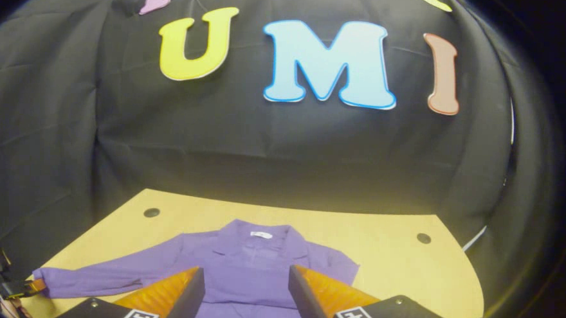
- Tell me the distance from the viewpoint to the surface at <213, 137>.
Options: 28 centimeters | 13 centimeters | 133 centimeters | 61 centimeters
- 61 centimeters
- Depth to the surface at <292, 74>, please.
Options: 76 centimeters | 52 centimeters
- 52 centimeters
- Depth order question: does the surface at <408, 157> come after the surface at <270, 248> going away from the camera?
Options: Yes | No
- Yes
- How far would I have to move to get from the surface at <213, 137> to the surface at <270, 248> in a straight line?
Options: 40 centimeters | 82 centimeters
- 40 centimeters
